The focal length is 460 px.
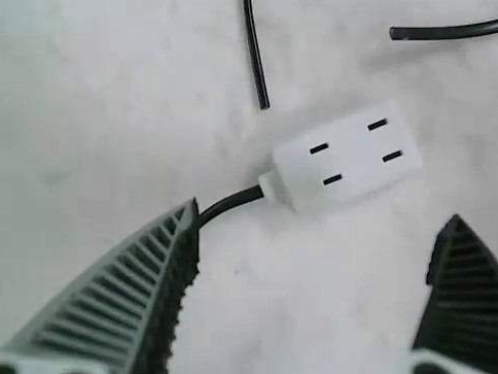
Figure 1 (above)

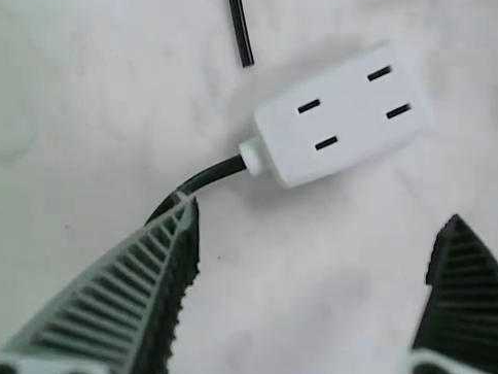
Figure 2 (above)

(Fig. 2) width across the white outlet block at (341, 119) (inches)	1.1
